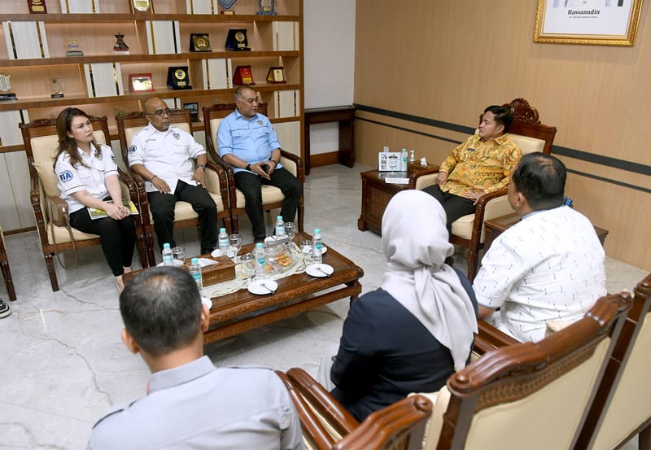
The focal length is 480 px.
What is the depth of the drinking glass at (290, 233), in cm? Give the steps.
Endpoints: (289, 222), (290, 242)
Actual size ≈ 13.3 cm
Size in the image = sqrt((290 - 289)^2 + (242 - 222)^2) = 20 px
Distance from the camera = focal length * actual size / size in the image = 480 * 13.3 / 20 = 319.2 cm
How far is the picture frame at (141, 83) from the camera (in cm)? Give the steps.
Endpoints: (128, 85), (153, 85)
Actual size ≈ 22.4 cm
Size in the image = 153 - 128 = 25 px
Distance from the camera = focal length * actual size / size in the image = 480 * 22.4 / 25 = 430.1 cm
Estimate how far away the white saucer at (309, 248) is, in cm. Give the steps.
Endpoints: (301, 248), (327, 249)
Actual size ≈ 15.2 cm
Size in the image = sqrt((327 - 301)^2 + (249 - 248)^2) = 26 px
Distance from the camera = focal length * actual size / size in the image = 480 * 15.2 / 26 = 280.6 cm
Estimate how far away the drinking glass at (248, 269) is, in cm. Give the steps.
Endpoints: (246, 253), (250, 281)
Actual size ≈ 15.4 cm
Size in the image = sqrt((250 - 246)^2 + (281 - 253)^2) = 28 px
Distance from the camera = focal length * actual size / size in the image = 480 * 15.4 / 28 = 264.0 cm
